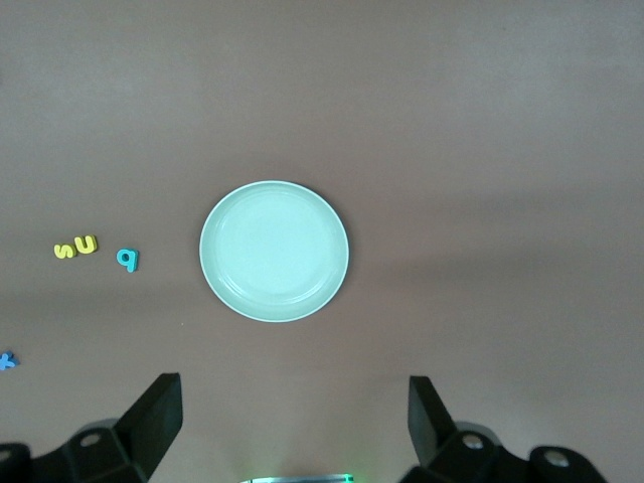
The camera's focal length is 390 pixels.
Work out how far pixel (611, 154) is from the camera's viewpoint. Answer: about 515 mm
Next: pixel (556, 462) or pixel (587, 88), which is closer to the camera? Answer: pixel (556, 462)
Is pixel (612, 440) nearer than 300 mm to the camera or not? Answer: nope
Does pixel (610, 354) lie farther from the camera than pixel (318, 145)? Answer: yep
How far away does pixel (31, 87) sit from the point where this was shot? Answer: about 473 mm
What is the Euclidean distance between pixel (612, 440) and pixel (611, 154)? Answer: about 488 mm
